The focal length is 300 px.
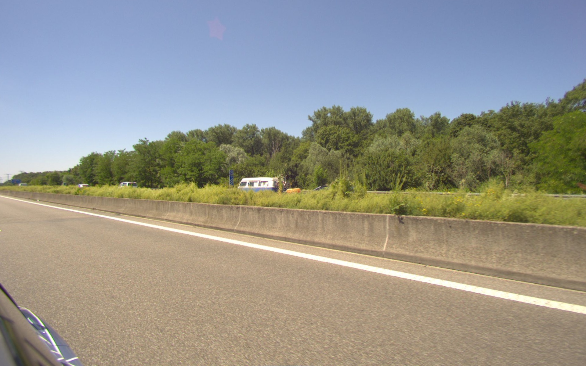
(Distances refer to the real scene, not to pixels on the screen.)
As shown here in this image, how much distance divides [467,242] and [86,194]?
24.0m

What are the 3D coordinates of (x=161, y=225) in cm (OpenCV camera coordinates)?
(-479, 160, 1149)

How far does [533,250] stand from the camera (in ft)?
16.1

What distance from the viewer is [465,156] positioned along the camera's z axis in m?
41.9

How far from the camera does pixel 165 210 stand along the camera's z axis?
13363 mm

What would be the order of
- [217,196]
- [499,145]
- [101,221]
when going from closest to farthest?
[217,196], [101,221], [499,145]

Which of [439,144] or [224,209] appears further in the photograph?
[439,144]

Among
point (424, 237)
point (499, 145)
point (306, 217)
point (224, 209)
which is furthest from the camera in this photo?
point (499, 145)

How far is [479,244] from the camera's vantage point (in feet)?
17.7

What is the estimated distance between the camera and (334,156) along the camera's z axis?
195 ft

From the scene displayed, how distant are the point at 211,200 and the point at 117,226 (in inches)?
142

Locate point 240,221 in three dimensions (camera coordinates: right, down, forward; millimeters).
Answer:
(-1562, 1261, 9922)

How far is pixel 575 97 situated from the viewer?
54204mm

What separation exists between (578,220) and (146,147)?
252 feet

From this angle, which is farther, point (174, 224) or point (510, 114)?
point (510, 114)

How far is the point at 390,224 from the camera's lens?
657 cm

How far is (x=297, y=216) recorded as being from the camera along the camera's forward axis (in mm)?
8340

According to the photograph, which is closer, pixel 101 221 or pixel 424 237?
pixel 424 237

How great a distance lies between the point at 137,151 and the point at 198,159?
76.9 ft

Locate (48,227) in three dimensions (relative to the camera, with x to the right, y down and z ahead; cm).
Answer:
(-860, 160, 1091)

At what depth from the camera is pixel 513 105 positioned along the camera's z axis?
57060 millimetres

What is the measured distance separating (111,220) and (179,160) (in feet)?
165

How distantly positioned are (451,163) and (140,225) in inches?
1653
